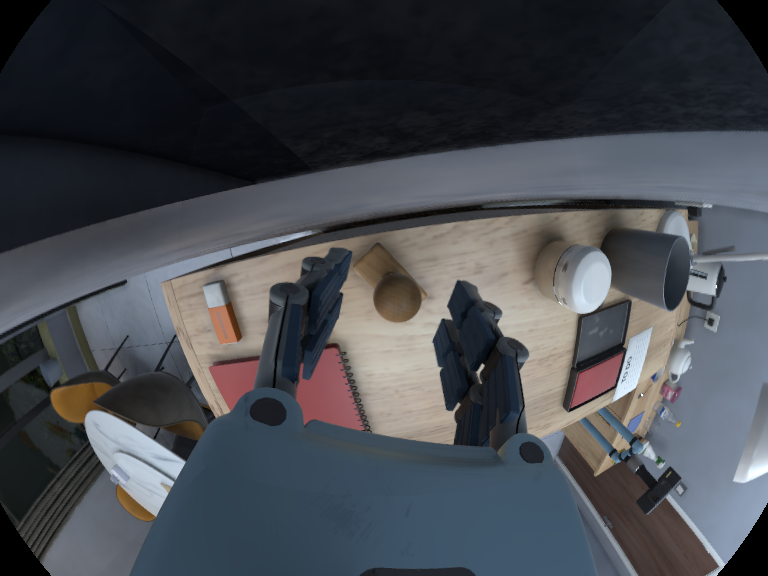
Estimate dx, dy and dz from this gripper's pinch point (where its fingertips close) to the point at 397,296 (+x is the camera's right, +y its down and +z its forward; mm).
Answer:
(2, -10, 8)

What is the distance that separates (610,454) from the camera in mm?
577

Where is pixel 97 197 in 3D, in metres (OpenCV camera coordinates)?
(-0.286, -0.090, 0.141)

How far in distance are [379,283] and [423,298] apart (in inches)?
2.55

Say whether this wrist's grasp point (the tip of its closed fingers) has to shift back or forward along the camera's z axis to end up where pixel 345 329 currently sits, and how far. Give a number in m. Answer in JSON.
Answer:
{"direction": "forward", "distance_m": 0.092}

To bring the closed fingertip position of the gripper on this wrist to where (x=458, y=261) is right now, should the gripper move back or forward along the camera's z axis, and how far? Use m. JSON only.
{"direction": "forward", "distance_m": 0.082}

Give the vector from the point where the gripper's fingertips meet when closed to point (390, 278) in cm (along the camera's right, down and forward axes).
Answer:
(-0.2, -2.0, 1.4)

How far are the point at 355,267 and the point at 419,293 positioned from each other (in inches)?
2.65

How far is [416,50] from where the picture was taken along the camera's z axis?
0.17m

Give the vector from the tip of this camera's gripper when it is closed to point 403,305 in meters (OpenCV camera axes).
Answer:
(0.005, -0.004, 0.008)

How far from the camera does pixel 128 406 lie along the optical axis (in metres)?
0.65

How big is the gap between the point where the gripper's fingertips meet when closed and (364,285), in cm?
8.7

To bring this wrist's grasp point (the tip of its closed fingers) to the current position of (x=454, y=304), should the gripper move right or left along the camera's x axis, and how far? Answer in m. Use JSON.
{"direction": "right", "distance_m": 0.035}

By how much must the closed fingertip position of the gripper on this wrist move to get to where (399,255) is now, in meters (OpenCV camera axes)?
(0.007, -0.042, 0.078)

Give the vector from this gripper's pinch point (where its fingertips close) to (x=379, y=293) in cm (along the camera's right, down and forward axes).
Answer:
(-0.9, -1.1, 1.3)

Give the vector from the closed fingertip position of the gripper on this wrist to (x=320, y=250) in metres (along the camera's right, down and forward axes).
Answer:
(-0.060, -0.047, 0.073)

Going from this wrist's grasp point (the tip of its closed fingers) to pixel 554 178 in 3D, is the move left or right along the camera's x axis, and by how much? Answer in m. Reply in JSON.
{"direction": "right", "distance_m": 0.025}

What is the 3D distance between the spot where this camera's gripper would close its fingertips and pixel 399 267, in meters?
0.07

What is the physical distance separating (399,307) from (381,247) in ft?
0.22

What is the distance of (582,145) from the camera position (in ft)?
0.04
